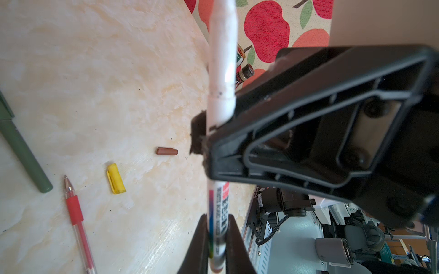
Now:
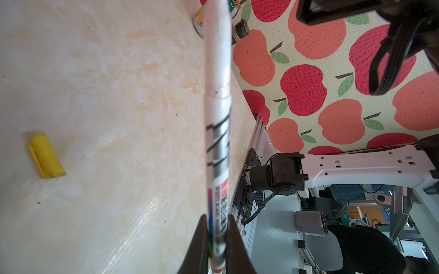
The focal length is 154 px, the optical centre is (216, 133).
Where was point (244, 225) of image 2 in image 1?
[258, 246]
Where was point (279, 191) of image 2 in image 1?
[291, 214]
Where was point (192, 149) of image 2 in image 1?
hidden
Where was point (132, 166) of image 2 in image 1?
[165, 186]
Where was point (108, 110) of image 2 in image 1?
[150, 145]
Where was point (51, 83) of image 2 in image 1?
[118, 130]
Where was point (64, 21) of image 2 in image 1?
[125, 88]
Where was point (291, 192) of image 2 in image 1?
[301, 213]
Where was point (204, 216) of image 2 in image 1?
on the gripper
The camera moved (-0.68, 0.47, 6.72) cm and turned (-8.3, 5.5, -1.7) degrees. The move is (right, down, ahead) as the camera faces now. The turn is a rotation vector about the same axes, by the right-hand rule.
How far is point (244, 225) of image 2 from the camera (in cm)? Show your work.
Same point in image 1: (258, 246)
Lens distortion: small, but non-square pixels can throw off triangulation
Depth: about 37.4 cm
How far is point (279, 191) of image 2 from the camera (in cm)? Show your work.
Same point in image 1: (291, 214)
Lens distortion: small, but non-square pixels can throw off triangulation
Depth: about 36.6 cm
